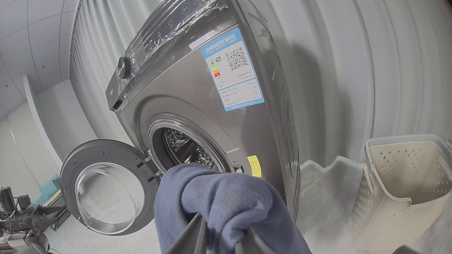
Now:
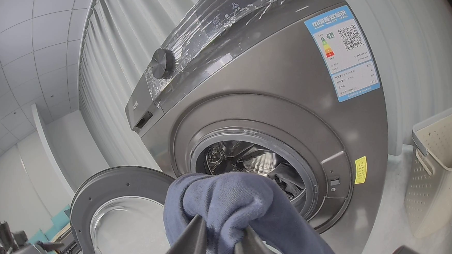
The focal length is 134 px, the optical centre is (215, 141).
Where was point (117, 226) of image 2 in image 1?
[95, 185]
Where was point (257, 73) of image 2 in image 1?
[175, 85]
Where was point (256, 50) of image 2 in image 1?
[173, 69]
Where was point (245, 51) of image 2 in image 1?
[166, 69]
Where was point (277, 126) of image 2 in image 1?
[193, 122]
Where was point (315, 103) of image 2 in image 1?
[211, 110]
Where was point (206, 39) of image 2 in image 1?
[145, 57]
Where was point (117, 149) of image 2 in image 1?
[104, 120]
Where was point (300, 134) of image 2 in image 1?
[208, 130]
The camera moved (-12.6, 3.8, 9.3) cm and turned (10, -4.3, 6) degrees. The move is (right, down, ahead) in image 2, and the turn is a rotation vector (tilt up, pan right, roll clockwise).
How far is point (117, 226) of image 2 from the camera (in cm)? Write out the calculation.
In image 1: (95, 185)
Lens distortion: too large to triangulate
Depth by eye: about 30.6 cm
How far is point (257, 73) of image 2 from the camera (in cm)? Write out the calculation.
In image 1: (175, 85)
Lens distortion: too large to triangulate
Depth by eye: about 16.9 cm
